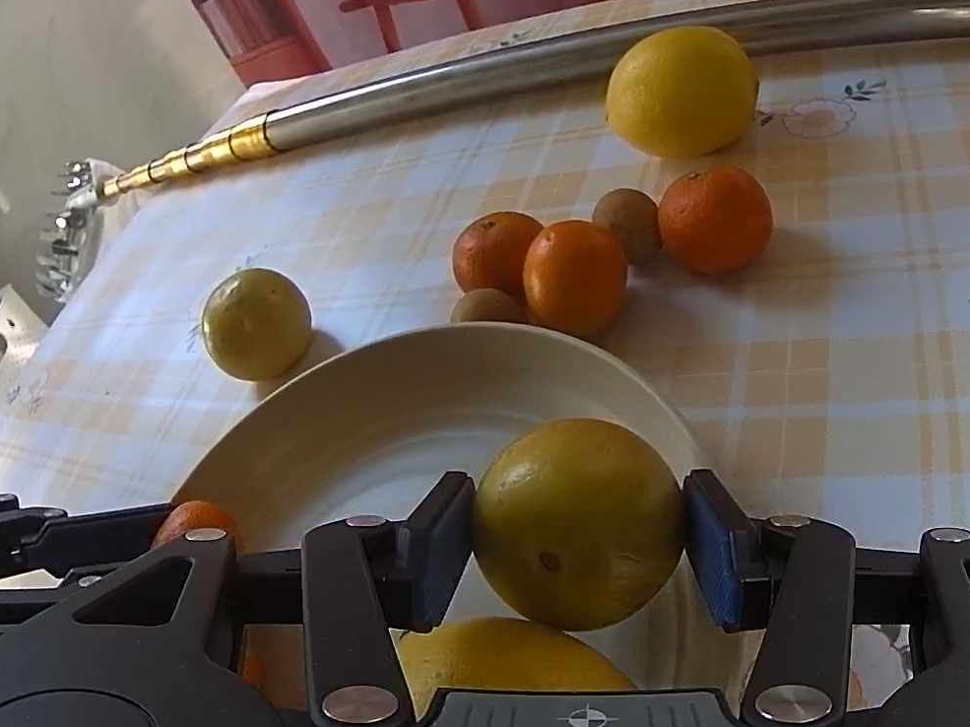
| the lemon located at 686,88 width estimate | 6 centimeters. |
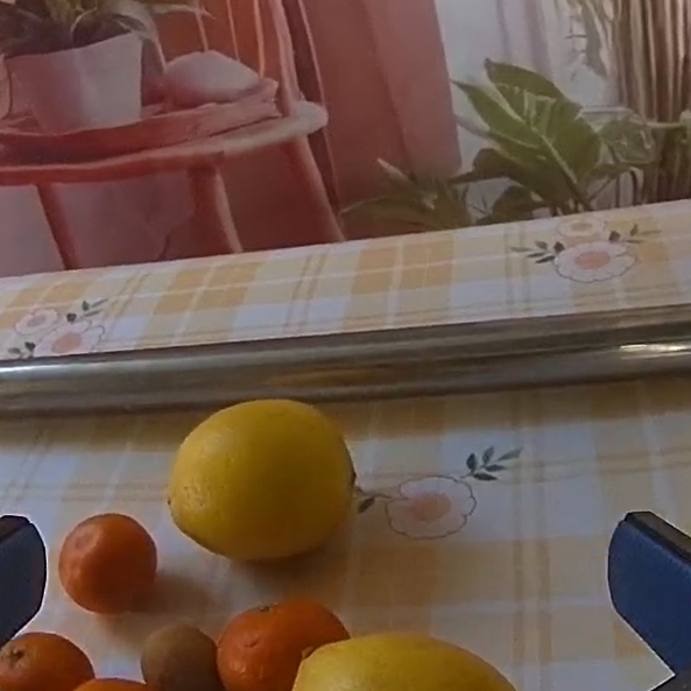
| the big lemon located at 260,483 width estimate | 6 centimeters. |
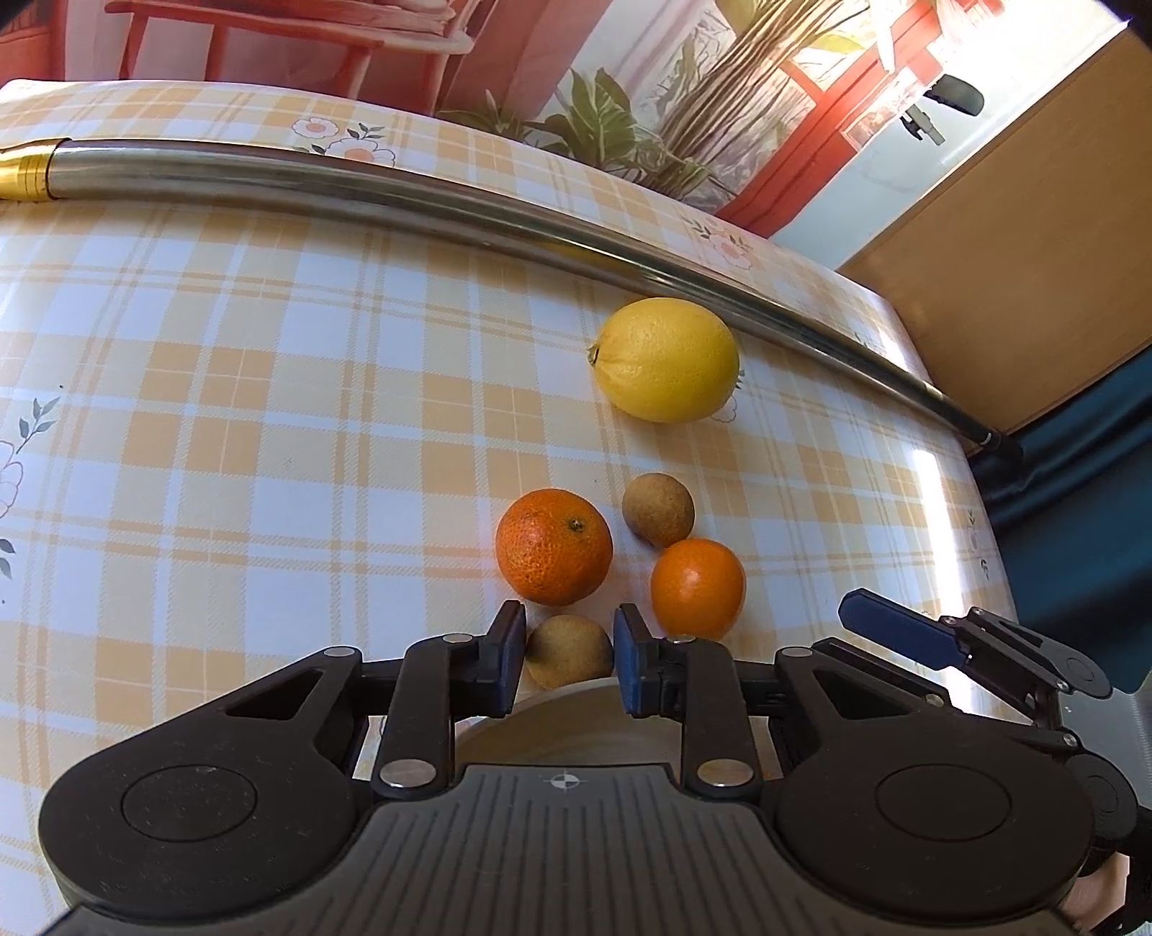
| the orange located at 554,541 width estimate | 4 centimeters. |
